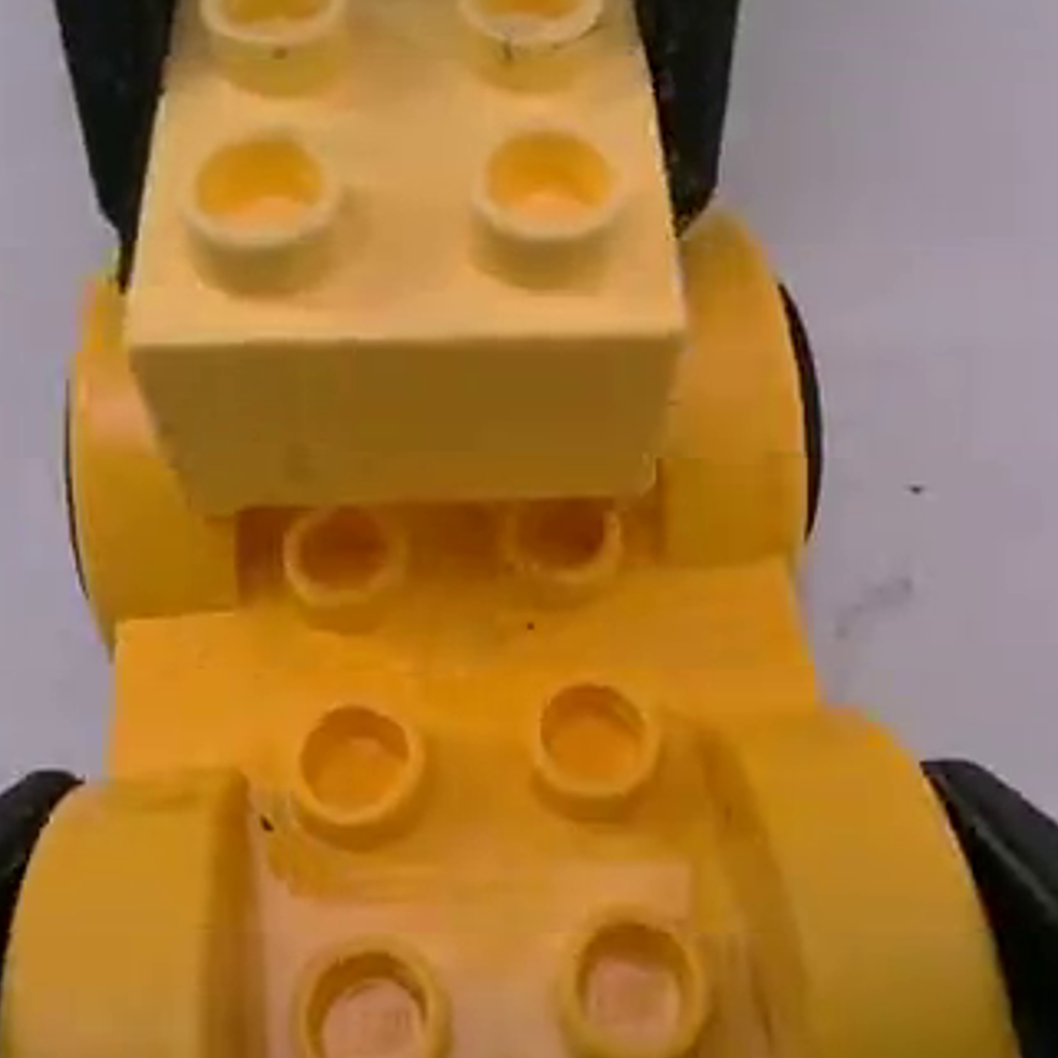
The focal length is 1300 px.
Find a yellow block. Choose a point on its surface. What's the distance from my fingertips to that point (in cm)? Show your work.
Where the fingertips would meet: at (511, 842), depth ≈ 9.5 cm
Yellow block: at (407, 278), depth ≈ 7.7 cm
Forward = object depth - fingertip depth = 7.7 - 9.5 = -1.8 cm
Right of the fingertips ≈ -0.6 cm
Down from the fingertips ≈ -4.0 cm
Distance = √(forward² + right² + down²) = √((-1.8)² + (-0.6)² + (-4.0)²) = 4.4 cm
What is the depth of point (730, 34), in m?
0.090
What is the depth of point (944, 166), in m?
0.158
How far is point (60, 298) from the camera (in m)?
0.144
